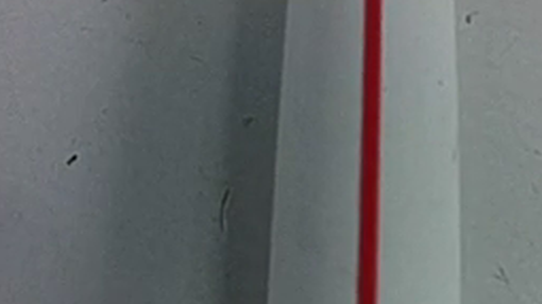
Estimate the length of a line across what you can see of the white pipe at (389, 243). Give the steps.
Real size ≈ 2.8 cm
Endpoints: (273, 240), (457, 245)
Size in the image = sqrt((457 - 273)^2 + (245 - 240)^2) = 184 px
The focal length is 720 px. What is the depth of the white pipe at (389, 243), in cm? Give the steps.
Distance = focal length * real size / size in the image = 720 * 2.8 / 184 = 11.0 cm
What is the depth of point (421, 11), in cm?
11.8
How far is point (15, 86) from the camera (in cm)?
11.7
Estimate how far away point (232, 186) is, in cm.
11.3
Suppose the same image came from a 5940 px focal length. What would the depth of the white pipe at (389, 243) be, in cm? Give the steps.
Distance = focal length * real size / size in the image = 5940 * 2.8 / 184 = 90.4 cm
